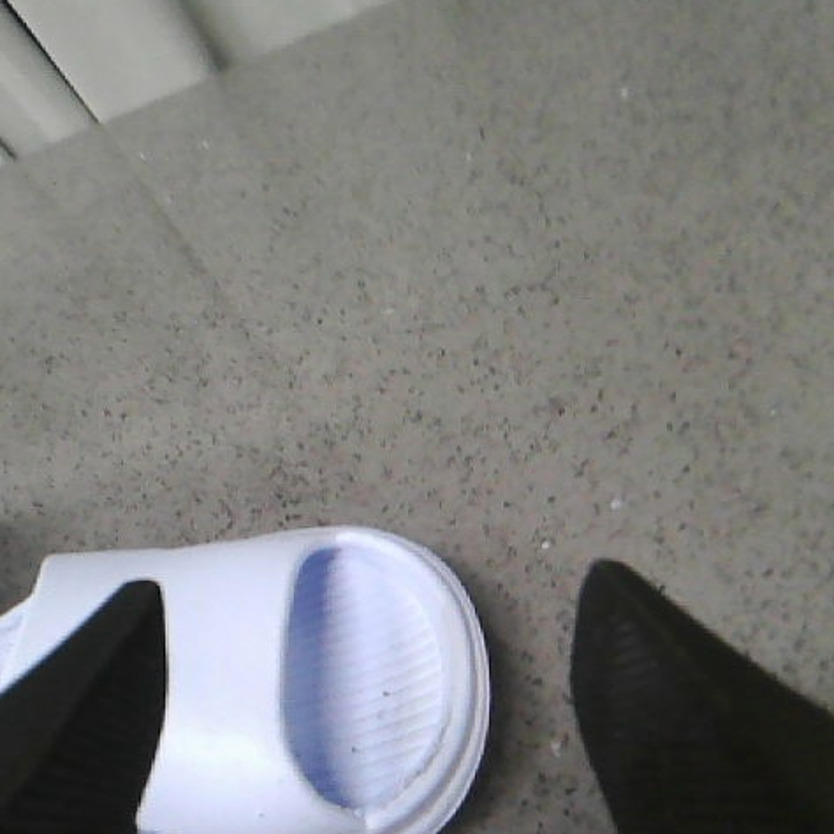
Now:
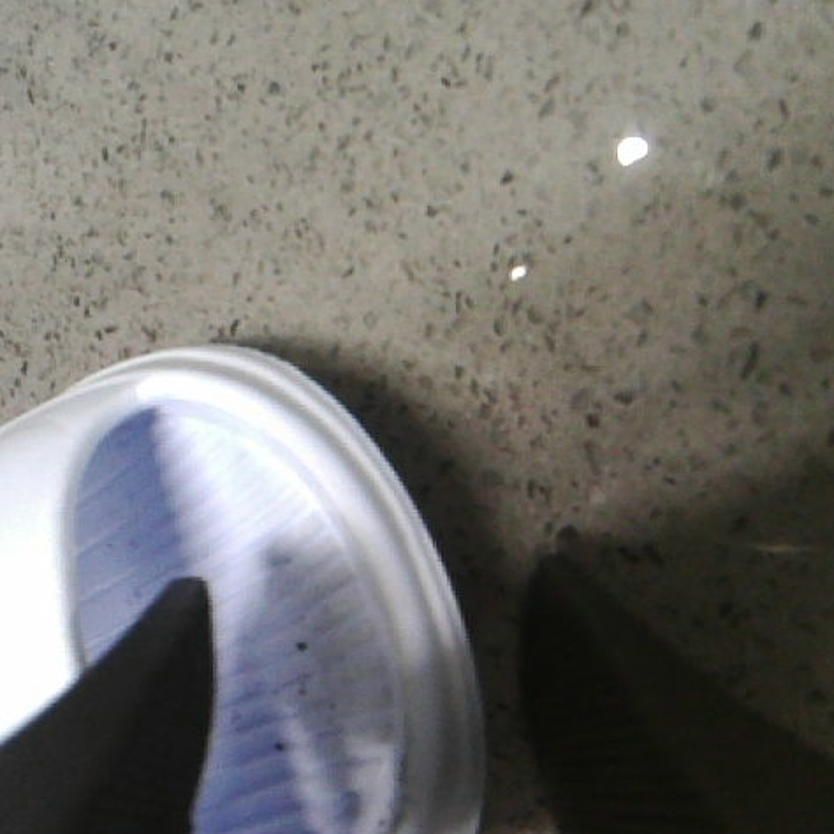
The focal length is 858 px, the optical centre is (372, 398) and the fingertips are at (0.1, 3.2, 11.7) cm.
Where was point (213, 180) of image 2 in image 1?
[388, 456]
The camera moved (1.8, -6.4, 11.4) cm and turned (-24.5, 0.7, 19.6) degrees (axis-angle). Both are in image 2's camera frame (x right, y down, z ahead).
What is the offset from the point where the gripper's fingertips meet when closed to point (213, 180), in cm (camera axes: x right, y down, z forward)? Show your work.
In image 1: (388, 456)
Lens distortion: small
Corrected for the turn = (388, 456) rotated by (24.5, -0.7, -19.6) degrees = (332, 75)
Parallax in x = 332 − 213 = 119 px
Pixels from centre = 332 − 372 = -40 px
Depth = (focal length × move right − pixels from centre × move ahead) ÷ parallax = (858 × 1.8 − (-40) × 11.4) ÷ 119 = (1544.4 − (-456)) ÷ 119 = 2000.4 ÷ 119 = 16.8 cm
Right of the camera = (x − centre x) × depth ÷ focal length = (213 − 372) × 16.8 ÷ 858 = -3.1 cm
Down from the camera = (y − centre y) × depth ÷ focal length = (180 − 398) × 16.8 ÷ 858 = -4.3 cm
Offset = (right, down, depth) − fingertips = (-3.1, -4.3, 16.8) − (0.1, 3.2, 11.7) = (-3.2, -7.5, 5.1) cm
Between the fingers? no
